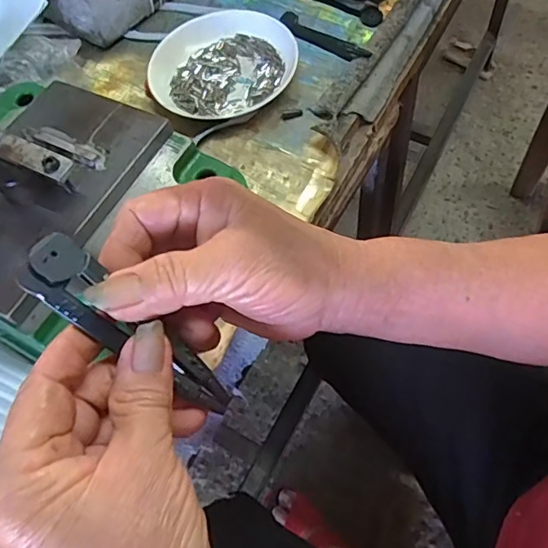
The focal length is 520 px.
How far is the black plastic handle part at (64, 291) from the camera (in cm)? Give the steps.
Endpoints: (30, 250), (231, 400)
Physical span ≈ 10.1 cm
Apparent span = √((231 - 30)² + (400 - 250)²) = 251 px
Distance from the camera = focal length × physical span / apparent span = 520 × 10.1 / 251 = 20.9 cm
